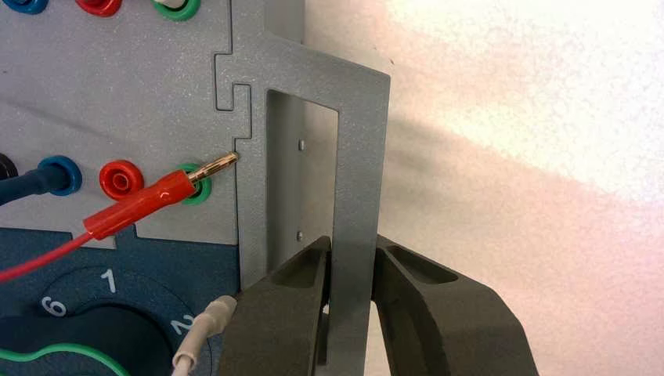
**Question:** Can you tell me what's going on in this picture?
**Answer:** A dark two-fingered gripper is closed around a grey handle on the side of a panel that has coloured sockets, plug-ended cables and a numbered dial.

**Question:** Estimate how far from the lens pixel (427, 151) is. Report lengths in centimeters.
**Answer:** about 18.0 centimetres

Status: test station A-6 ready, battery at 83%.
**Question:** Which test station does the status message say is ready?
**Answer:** Station A-6

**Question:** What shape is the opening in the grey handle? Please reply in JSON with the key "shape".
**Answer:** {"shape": "rectangular"}

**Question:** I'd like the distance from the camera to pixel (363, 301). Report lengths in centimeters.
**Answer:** about 11.6 centimetres

